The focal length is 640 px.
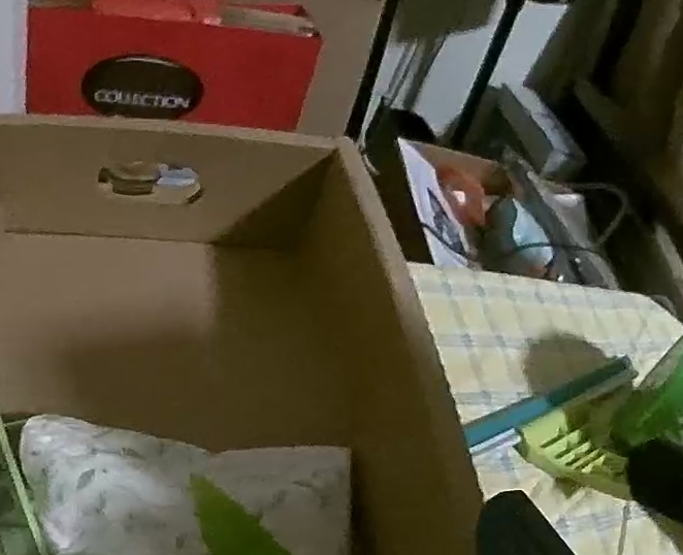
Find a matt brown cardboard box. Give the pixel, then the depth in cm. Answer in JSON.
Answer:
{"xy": [434, 370], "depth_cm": 26.4}

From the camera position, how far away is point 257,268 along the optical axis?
15.82 inches

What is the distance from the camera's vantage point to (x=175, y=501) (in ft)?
0.771

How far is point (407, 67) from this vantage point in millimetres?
1152

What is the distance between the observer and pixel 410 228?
746 mm

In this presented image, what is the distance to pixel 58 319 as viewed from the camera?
32.9 centimetres

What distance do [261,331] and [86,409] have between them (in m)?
0.113

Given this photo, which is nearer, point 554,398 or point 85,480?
point 85,480

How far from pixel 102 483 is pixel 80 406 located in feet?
0.253

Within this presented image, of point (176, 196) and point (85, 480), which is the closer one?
point (85, 480)

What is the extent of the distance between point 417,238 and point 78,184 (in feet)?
1.469

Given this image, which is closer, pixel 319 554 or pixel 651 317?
pixel 319 554

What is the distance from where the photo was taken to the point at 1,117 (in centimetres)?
30.8

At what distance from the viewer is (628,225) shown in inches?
35.67

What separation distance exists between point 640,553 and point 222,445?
273mm

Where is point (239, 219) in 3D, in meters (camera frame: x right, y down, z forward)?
(-0.063, -0.037, 0.393)

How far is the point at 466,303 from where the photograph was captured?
0.455 m

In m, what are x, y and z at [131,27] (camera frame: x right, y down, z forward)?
(-0.178, -0.227, 0.516)
